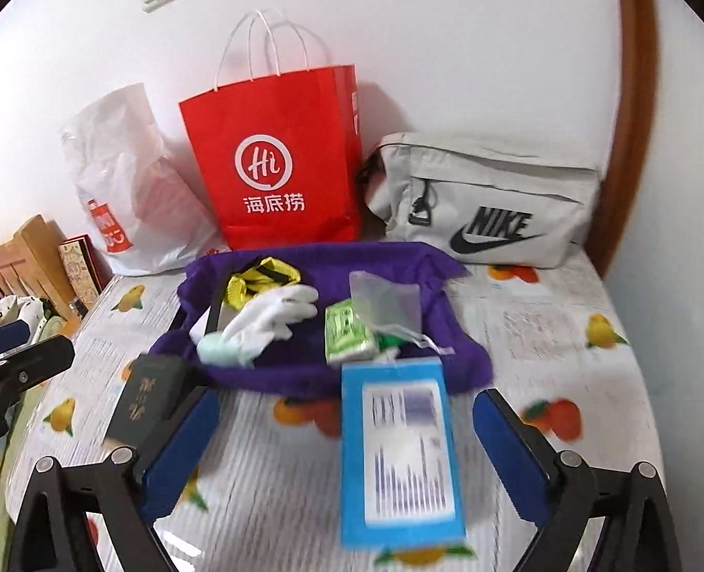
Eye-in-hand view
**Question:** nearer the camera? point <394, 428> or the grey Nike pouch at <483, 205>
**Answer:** Point <394, 428>.

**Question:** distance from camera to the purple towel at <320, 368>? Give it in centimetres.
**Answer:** 29.5 cm.

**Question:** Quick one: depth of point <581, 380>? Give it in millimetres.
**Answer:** 281 mm.

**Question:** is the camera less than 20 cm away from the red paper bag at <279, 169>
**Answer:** No.

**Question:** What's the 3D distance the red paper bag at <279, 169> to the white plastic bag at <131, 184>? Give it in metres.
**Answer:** 0.220 m.

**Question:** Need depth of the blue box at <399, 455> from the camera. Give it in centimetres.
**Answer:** 20.4 cm.

